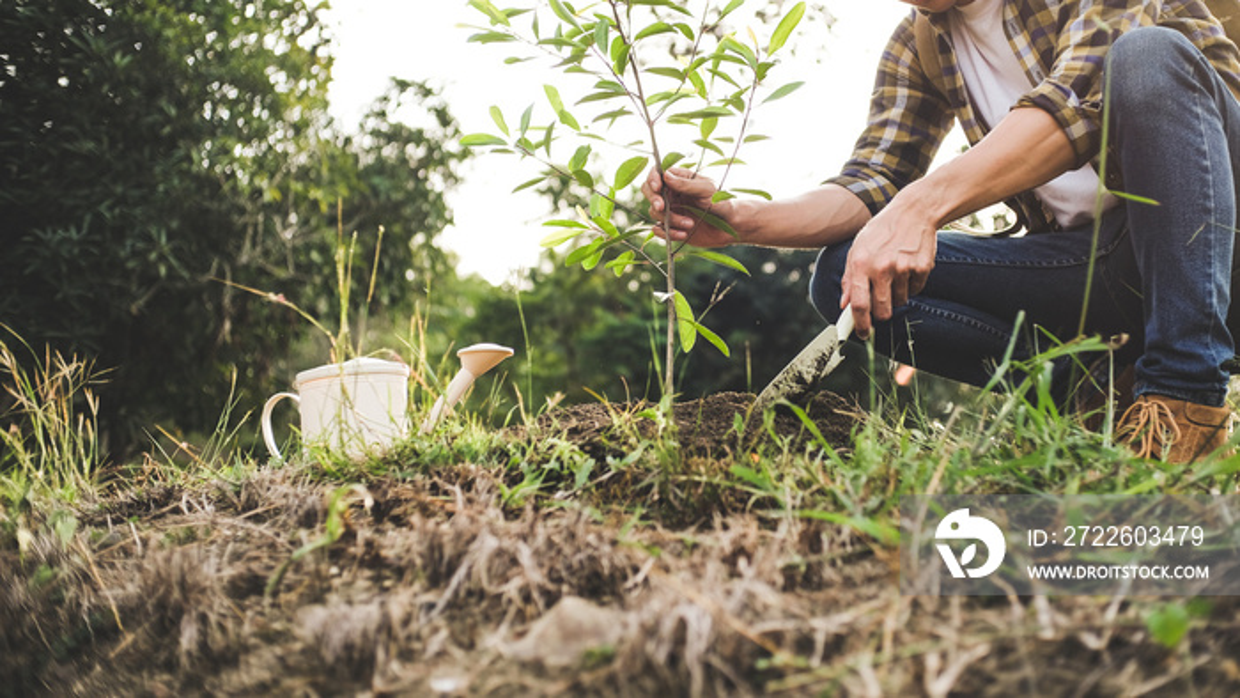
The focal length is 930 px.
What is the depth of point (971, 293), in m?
1.58
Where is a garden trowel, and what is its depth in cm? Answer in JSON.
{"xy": [808, 365], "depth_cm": 126.5}
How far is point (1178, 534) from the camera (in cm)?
85.2
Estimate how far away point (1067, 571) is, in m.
0.81
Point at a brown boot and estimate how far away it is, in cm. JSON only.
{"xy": [1173, 429], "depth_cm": 111.9}
